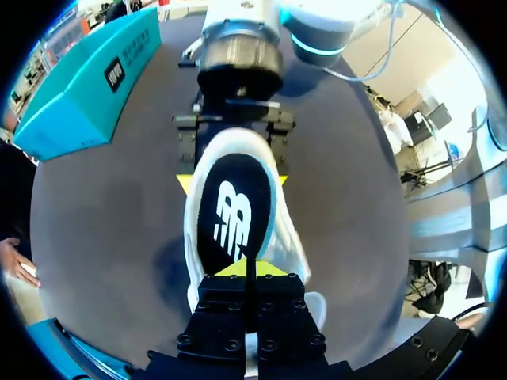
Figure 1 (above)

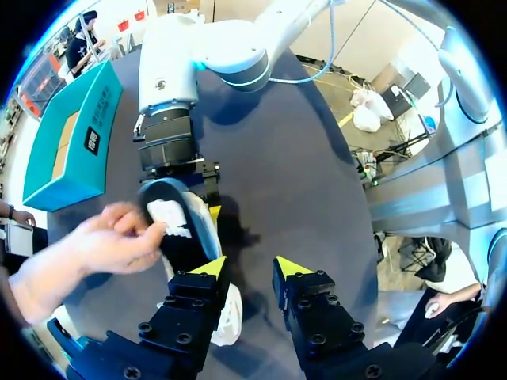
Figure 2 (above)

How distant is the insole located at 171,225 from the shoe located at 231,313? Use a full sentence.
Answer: The distance separating the shoe located at 231,313 and the insole located at 171,225 is roughly 0.168 m.
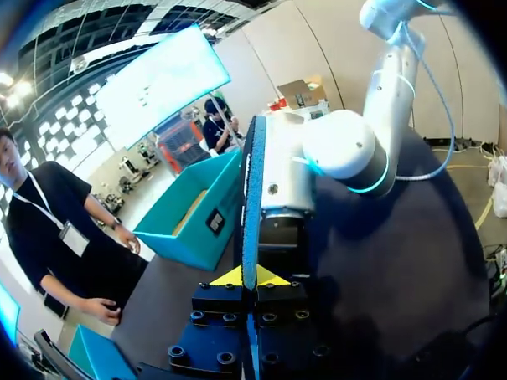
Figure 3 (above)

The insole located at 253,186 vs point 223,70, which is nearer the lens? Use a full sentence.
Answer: Weighing the insole located at 253,186 against point 223,70 for camera distance, the nearer is the insole located at 253,186.
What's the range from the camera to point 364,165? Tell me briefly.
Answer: Point 364,165 has a depth from the camera of 0.192 m.
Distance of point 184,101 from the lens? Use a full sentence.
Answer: The estimated depth of point 184,101 from the camera is 1.192 m.
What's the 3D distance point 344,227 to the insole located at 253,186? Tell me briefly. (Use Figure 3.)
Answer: Point 344,227 and the insole located at 253,186 are 0.327 m apart.
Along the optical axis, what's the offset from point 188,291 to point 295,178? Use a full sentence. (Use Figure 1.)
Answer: Point 295,178 sits deeper in the scene than point 188,291, by 0.067 m.
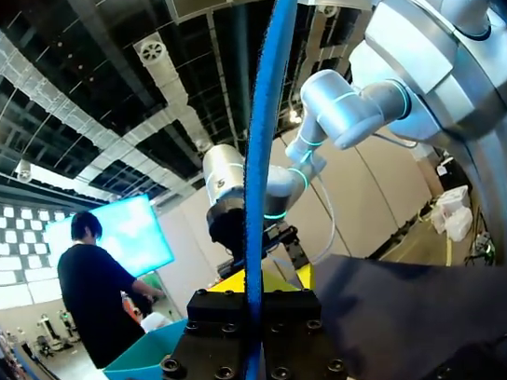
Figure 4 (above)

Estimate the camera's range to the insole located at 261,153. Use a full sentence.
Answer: The scene depth at the insole located at 261,153 is 0.066 m.
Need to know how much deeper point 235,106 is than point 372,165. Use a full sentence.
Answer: In this image, point 235,106 is behind point 372,165 by roughly 4.125 m.
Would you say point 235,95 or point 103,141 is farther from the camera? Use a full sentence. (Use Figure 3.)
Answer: Ranking point 235,95 and point 103,141 by depth, the farther comes out as point 103,141.
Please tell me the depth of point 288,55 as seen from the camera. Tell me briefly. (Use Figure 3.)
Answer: The distance between the lens and point 288,55 is 1.517 m.
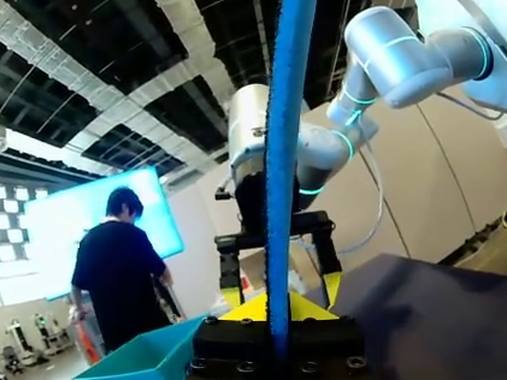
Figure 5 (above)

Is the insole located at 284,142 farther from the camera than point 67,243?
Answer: nope
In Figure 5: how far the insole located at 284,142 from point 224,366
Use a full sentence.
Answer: From the insole located at 284,142 to point 224,366 it is 0.072 m.
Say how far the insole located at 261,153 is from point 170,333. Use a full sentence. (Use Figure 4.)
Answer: The 3D distance between the insole located at 261,153 and point 170,333 comes to 0.872 m.
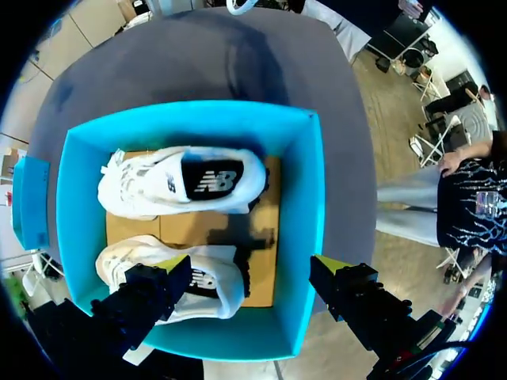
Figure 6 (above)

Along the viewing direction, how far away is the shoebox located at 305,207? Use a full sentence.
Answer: From the viewpoint of this photo, the shoebox located at 305,207 is 0.176 m away.
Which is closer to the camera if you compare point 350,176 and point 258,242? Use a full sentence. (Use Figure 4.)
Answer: Between point 350,176 and point 258,242, the lens is nearest to point 258,242.
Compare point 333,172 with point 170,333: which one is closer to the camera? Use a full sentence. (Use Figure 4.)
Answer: Of point 333,172 and point 170,333, nearest the camera position is point 170,333.
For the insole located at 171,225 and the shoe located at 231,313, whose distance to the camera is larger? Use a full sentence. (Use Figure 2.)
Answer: Of the two, the insole located at 171,225 and the shoe located at 231,313, the farther is the shoe.
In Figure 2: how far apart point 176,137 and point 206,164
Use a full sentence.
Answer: Measured point to point, point 176,137 and point 206,164 are 0.061 m apart.
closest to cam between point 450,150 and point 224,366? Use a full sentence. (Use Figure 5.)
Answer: Comparing point 450,150 with point 224,366, the nearer to the camera is point 224,366.
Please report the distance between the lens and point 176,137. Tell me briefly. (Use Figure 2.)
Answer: Measured from the camera, point 176,137 is 0.197 m away.
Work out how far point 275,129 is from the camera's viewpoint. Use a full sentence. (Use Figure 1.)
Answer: Relative to the camera, point 275,129 sits at a depth of 0.166 m.
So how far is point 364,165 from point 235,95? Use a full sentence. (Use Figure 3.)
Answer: The actual distance between point 364,165 and point 235,95 is close to 2.476 m.
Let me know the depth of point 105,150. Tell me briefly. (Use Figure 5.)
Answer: The camera sees point 105,150 at a depth of 5.986 m.
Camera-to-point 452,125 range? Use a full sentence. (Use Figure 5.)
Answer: From where the picture was taken, point 452,125 is about 1.902 m away.
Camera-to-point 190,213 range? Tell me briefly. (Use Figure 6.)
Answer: The camera is separated from point 190,213 by 0.268 m.
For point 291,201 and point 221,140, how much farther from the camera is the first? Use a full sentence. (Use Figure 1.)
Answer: The depth gap between point 221,140 and the farther point 291,201 is 0.125 m.
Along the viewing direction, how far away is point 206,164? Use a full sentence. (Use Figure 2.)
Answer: Relative to the camera, point 206,164 sits at a depth of 0.238 m.
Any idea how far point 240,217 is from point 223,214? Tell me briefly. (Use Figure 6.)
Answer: Straight-line distance, point 240,217 to point 223,214: 0.029 m.
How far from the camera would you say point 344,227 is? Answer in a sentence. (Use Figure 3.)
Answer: The distance from the camera to point 344,227 comes out to 0.339 m.
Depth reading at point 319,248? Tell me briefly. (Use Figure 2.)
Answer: The depth of point 319,248 is 0.333 m.
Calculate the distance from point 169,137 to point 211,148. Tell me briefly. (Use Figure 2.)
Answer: From point 169,137 to point 211,148 it is 0.151 m.
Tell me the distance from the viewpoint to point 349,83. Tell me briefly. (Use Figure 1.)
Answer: The z-distance from the camera to point 349,83 is 0.363 m.
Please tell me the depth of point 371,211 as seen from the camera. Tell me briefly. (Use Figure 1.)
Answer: The camera sees point 371,211 at a depth of 0.265 m.
